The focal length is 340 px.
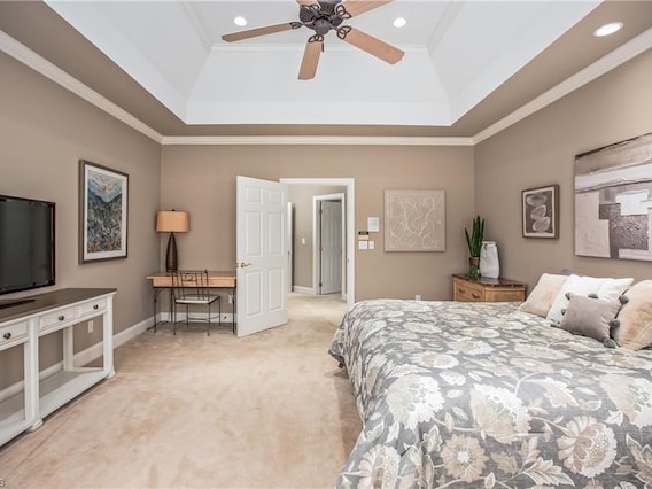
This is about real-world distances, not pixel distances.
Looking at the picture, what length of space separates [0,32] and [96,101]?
1007mm

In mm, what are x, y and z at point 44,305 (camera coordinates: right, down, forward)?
(-1828, 397, 2176)

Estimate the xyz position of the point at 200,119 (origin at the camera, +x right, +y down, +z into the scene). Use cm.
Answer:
(-152, -151, 408)

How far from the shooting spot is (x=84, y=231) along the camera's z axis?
3.14 m

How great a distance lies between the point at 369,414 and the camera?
1.53 metres

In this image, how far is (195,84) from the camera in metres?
3.90

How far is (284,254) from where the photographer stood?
4.71m

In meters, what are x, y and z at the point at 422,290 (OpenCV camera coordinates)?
(1.36, 0.65, 4.76)

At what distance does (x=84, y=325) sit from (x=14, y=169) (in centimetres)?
147

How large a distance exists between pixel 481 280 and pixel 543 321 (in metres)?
1.60

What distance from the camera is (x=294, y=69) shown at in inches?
148

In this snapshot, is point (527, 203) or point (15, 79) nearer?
point (15, 79)

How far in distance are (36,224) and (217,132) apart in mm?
2520

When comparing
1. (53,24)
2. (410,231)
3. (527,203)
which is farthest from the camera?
(410,231)

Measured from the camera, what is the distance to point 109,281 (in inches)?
140

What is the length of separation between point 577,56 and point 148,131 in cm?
446

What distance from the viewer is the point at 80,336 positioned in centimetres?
310

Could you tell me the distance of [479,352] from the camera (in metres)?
1.65

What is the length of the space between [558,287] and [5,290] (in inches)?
149

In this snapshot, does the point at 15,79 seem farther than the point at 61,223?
No

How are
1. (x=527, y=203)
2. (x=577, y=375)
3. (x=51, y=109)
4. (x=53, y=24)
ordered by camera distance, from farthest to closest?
1. (x=527, y=203)
2. (x=51, y=109)
3. (x=53, y=24)
4. (x=577, y=375)

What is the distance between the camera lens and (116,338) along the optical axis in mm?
3652
